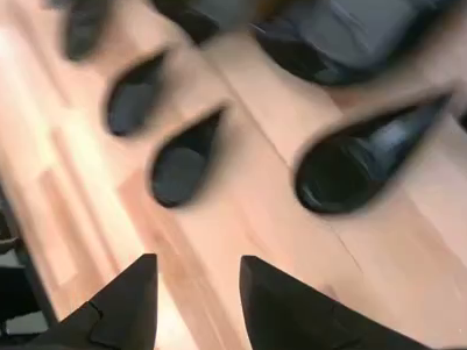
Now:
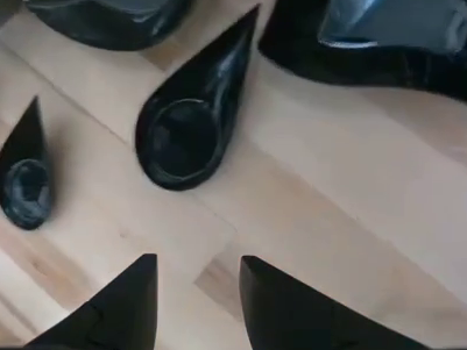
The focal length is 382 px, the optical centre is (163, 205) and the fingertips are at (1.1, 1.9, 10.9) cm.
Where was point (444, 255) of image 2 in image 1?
out of view
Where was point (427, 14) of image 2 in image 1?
out of view
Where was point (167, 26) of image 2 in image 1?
[363, 75]
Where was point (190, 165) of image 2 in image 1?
[331, 196]
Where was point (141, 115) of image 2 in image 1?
[307, 143]
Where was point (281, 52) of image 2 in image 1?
out of view
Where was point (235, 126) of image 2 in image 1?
[392, 177]
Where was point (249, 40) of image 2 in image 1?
[436, 113]
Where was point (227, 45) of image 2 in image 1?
[408, 111]
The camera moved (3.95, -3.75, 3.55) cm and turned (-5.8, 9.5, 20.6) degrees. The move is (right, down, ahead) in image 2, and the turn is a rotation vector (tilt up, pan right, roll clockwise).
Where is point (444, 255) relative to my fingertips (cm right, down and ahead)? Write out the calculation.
Same point in image 1: out of view, so can't triangulate
Depth: about 17.2 cm
Right of the camera: about 12.9 cm
Down from the camera: about 2.3 cm
Offset = (right, down, depth) - fingertips = (12.9, 2.3, 17.2) - (1.1, 1.9, 10.9) = (11.8, 0.4, 6.3) cm
Between the fingers? no
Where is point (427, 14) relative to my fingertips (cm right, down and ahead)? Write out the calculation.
Same point in image 1: out of view, so can't triangulate
Depth: about 14.4 cm
Right of the camera: about 10.1 cm
Down from the camera: about -7.3 cm
Offset = (right, down, depth) - fingertips = (10.1, -7.3, 14.4) - (1.1, 1.9, 10.9) = (9.0, -9.2, 3.5) cm
Between the fingers? no
